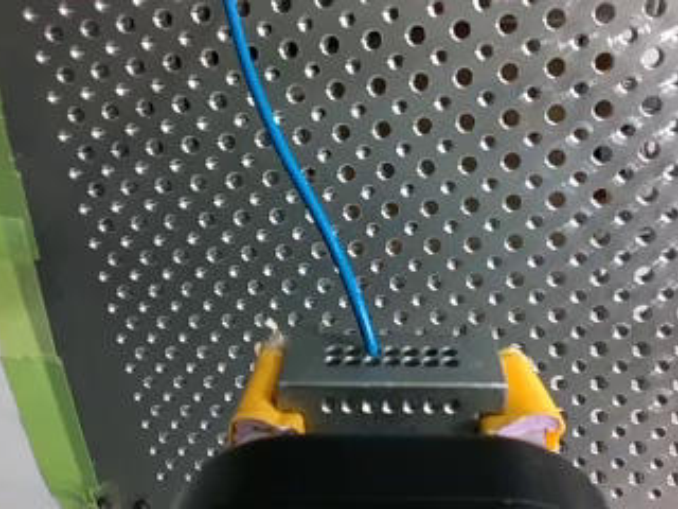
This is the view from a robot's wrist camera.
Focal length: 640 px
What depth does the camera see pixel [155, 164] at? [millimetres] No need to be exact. 344 millimetres
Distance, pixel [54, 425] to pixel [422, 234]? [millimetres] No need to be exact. 281 millimetres
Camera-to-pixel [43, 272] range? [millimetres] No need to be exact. 387 millimetres
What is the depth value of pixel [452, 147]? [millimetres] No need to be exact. 304 millimetres
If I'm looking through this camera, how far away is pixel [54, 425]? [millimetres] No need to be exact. 430 millimetres
